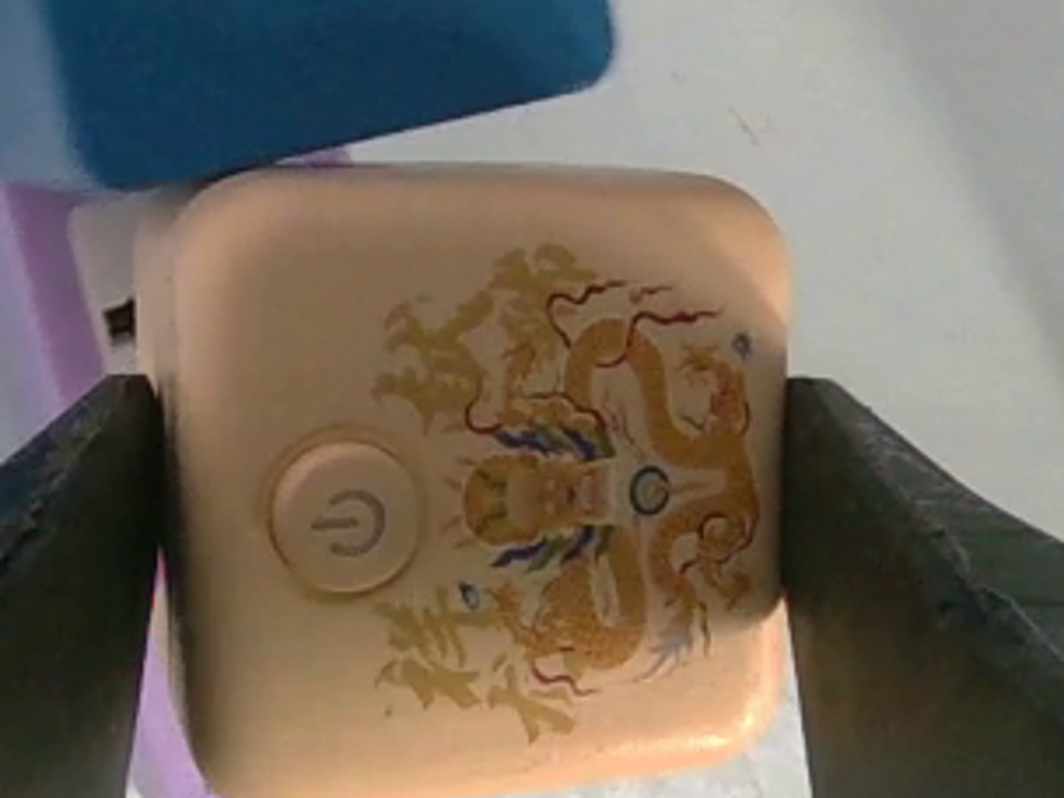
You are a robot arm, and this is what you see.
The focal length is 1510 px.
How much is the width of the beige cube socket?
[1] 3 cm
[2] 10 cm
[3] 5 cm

[3]

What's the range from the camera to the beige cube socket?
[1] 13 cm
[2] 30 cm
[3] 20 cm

[1]

